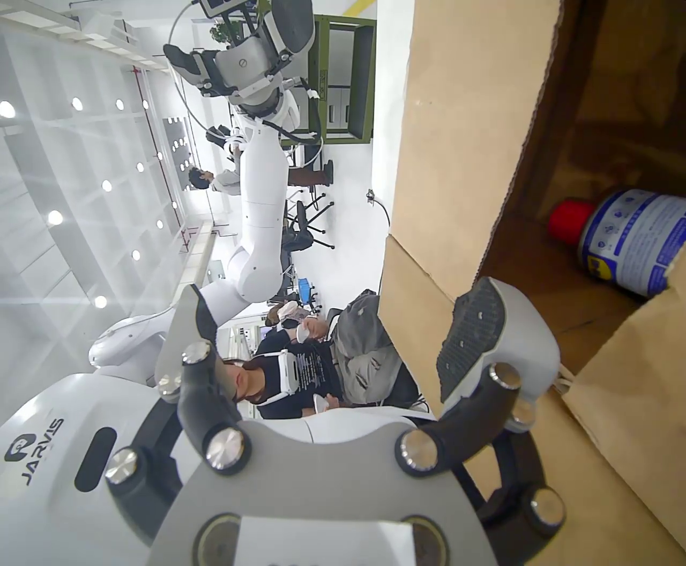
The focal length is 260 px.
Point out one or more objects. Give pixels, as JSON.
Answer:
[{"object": "spray can", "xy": [633, 241]}]

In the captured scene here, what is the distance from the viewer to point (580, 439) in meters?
0.099

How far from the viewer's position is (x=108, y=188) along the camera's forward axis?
4.251 m

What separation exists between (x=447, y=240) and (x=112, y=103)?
6.699m

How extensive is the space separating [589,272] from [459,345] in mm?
174

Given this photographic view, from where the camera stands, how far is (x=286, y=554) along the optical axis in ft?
0.137

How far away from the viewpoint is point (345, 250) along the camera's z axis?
9.437ft

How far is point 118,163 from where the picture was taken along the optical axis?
445.1 cm

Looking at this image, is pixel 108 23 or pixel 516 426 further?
pixel 108 23

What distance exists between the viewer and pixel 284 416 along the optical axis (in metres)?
0.990

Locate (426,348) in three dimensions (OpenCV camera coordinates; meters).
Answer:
(0.076, 0.064, 0.220)

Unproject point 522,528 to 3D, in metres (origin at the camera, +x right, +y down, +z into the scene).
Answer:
(0.041, 0.057, 0.051)

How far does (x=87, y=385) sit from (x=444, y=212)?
0.472 m

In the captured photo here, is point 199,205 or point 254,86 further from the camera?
point 199,205

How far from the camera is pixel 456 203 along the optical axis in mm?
152

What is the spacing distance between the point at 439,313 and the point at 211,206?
641.6 centimetres

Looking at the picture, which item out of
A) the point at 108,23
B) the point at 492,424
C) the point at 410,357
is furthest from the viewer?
the point at 108,23

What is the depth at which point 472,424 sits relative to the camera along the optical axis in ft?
0.199
